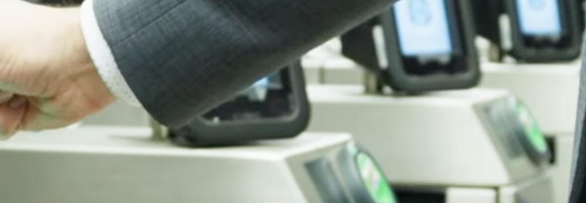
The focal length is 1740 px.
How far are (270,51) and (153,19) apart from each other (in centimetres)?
9

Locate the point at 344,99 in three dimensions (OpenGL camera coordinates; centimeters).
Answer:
(7, 0, -247)

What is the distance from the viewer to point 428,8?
2.70 m

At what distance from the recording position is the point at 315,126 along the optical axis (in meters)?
2.48

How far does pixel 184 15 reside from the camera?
122 centimetres

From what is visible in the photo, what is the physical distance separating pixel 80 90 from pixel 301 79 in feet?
2.53

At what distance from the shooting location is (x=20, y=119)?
1281mm

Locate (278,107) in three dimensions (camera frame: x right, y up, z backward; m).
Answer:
(-0.02, -0.01, -1.95)

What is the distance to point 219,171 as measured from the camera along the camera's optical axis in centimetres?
175

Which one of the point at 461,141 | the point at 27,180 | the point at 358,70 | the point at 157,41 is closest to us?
the point at 157,41

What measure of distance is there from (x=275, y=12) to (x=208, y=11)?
0.05 m

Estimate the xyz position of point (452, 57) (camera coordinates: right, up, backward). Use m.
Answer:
(0.25, 0.07, -2.71)

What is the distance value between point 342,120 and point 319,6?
48.5 inches

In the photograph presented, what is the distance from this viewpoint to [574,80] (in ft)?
10.5

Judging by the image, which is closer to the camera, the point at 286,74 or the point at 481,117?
the point at 286,74

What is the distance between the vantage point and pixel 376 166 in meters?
2.03

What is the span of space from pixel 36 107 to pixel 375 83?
133 centimetres

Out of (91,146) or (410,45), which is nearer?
(91,146)

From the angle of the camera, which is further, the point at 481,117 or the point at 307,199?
the point at 481,117

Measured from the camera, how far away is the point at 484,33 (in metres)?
3.52

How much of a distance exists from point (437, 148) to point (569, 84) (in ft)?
2.63

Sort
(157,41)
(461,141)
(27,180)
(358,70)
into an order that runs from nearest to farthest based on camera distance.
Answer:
1. (157,41)
2. (27,180)
3. (461,141)
4. (358,70)

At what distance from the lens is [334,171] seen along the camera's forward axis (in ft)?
6.21
